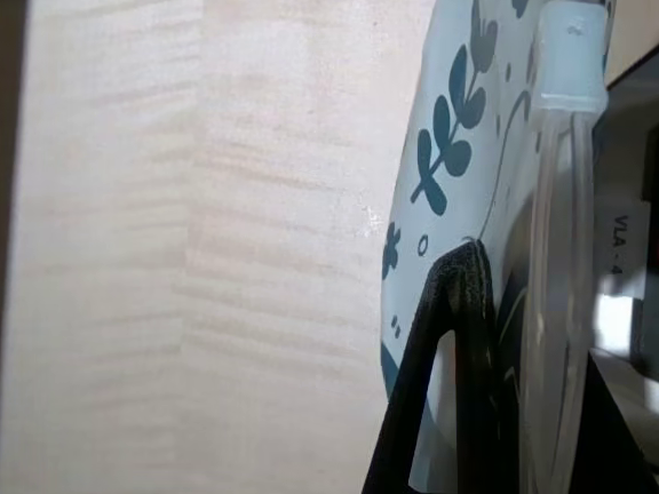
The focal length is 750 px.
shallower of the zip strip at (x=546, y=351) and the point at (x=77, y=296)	the zip strip at (x=546, y=351)
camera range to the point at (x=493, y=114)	0.122 m
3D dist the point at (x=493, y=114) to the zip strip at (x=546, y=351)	0.059 m
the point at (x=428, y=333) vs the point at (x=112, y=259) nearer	the point at (x=428, y=333)
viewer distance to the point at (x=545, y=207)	0.076 m
